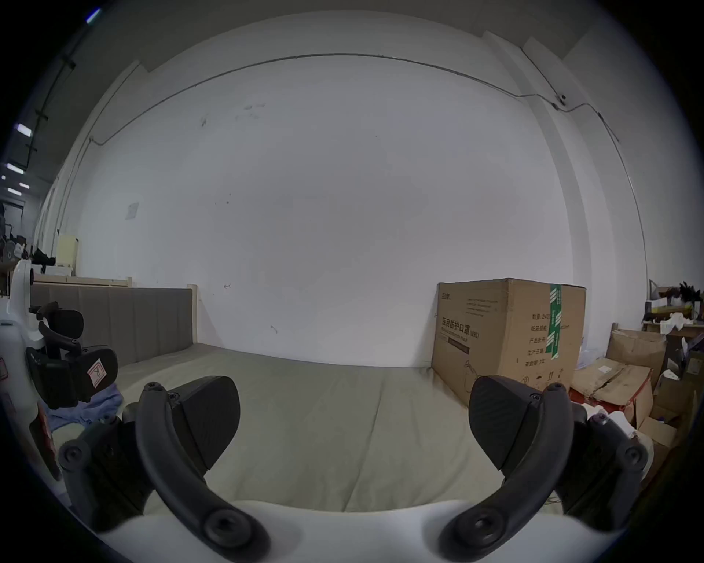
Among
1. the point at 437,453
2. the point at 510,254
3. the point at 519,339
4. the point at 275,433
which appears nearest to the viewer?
the point at 437,453

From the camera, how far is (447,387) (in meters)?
0.811

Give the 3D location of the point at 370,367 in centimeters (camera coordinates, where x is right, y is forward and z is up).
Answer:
(10.3, 107.6, -47.0)

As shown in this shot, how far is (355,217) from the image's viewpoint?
1140 mm

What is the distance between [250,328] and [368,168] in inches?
47.14

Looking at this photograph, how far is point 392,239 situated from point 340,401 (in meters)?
0.855

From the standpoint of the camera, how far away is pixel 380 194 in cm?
114.1

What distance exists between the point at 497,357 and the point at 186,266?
1726 millimetres

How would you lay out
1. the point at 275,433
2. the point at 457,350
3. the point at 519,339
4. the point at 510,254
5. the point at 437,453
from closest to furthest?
1. the point at 437,453
2. the point at 275,433
3. the point at 519,339
4. the point at 457,350
5. the point at 510,254

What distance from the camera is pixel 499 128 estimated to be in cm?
114.2

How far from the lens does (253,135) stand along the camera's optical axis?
1.157 m

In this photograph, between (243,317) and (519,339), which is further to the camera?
(243,317)

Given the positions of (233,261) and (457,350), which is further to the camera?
(233,261)

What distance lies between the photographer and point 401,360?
3.635 ft

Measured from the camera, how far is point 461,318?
821mm

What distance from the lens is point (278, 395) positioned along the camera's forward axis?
0.680m

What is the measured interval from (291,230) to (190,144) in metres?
1.326

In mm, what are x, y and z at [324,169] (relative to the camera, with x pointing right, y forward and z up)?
(-170, 1151, 689)

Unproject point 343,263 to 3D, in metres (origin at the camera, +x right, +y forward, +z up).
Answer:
(-0.045, 1.132, 0.102)

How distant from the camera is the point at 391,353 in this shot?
1.110 meters

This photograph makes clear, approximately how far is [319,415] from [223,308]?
2.999 ft

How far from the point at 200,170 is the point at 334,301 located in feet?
4.600

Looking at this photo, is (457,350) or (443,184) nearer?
(457,350)
